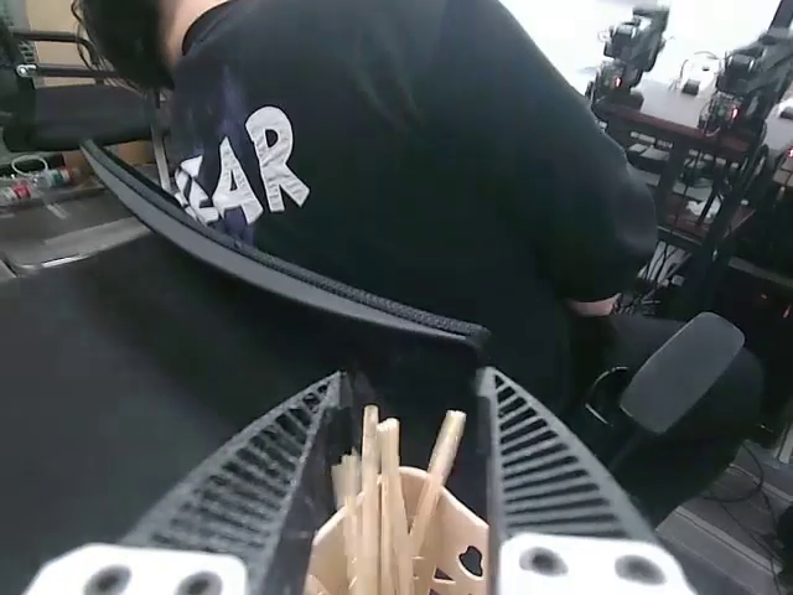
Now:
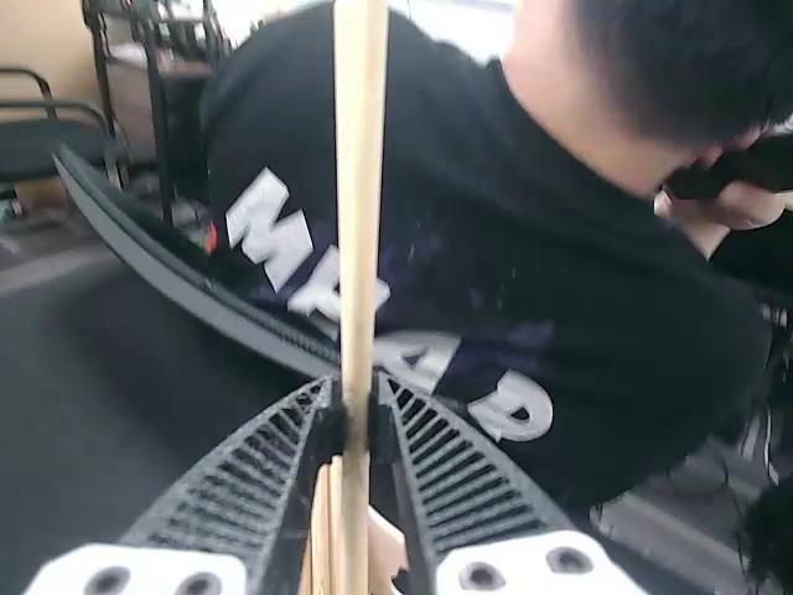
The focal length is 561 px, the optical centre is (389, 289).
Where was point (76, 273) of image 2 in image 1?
[135, 242]
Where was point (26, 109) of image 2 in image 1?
[79, 78]
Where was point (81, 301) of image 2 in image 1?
[140, 270]
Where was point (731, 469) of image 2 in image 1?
[767, 472]
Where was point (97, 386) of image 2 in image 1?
[156, 353]
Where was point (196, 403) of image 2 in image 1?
[251, 376]
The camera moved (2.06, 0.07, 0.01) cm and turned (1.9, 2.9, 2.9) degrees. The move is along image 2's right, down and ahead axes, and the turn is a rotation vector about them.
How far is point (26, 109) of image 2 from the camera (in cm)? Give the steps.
Same point in image 1: (79, 78)
Lens distortion: small
Corrected for the turn = (79, 78) rotated by (-1.9, -2.9, -2.9) degrees = (35, 110)
Disparity in x = 35 - 26 = 9 px, too small to triangulate
Estimated depth ≈ 147.9 cm
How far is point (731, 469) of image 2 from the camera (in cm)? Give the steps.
Same point in image 1: (767, 472)
Lens distortion: small
Corrected for the turn = (767, 472) rotated by (-1.9, -2.9, -2.9) degrees = (740, 468)
Disparity in x = 740 - 731 = 9 px, too small to triangulate
Estimated depth ≈ 131.1 cm
